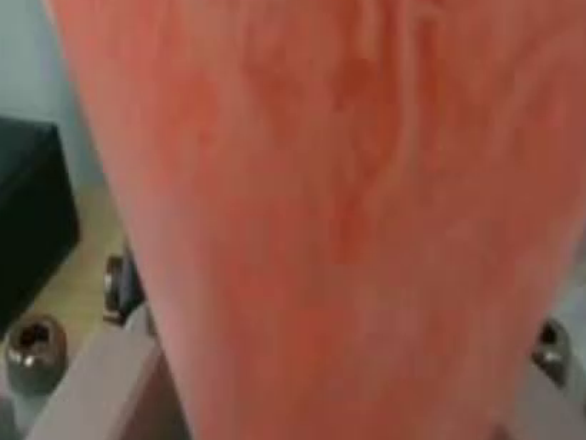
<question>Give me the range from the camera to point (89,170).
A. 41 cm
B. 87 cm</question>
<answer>B</answer>
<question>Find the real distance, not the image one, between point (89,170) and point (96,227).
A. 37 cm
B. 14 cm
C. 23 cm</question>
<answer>C</answer>
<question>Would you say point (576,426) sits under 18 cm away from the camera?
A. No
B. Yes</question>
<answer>B</answer>
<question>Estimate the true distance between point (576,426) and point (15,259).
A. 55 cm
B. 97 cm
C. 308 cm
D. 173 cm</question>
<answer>A</answer>
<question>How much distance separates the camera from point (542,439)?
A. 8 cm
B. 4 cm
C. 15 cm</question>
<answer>A</answer>
